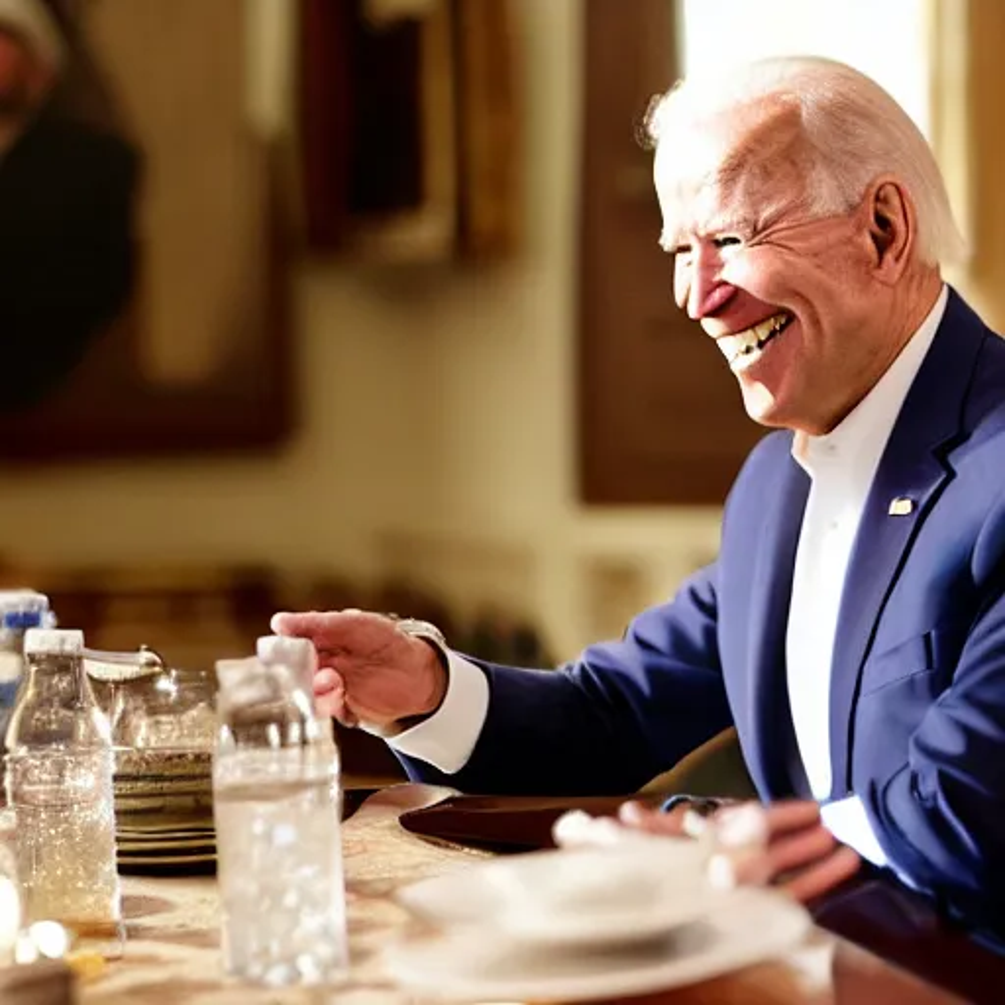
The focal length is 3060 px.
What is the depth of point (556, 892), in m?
1.544
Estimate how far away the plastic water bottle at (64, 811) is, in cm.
184.7
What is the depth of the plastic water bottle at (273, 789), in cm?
165.9
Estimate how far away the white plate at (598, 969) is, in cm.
153.0
